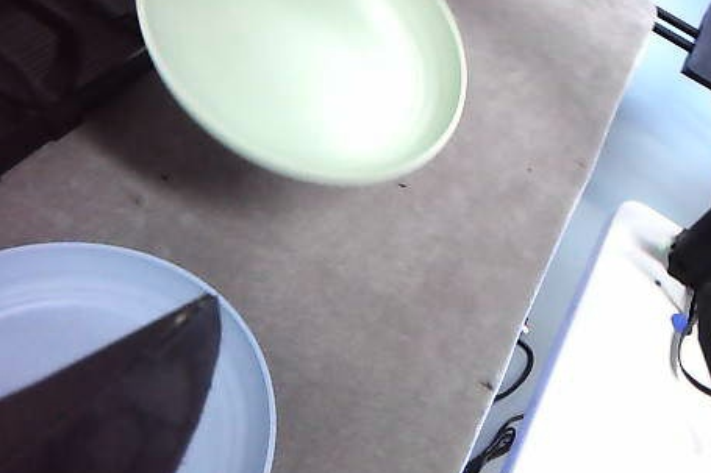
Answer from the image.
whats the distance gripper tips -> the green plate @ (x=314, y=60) About 0.352 m.
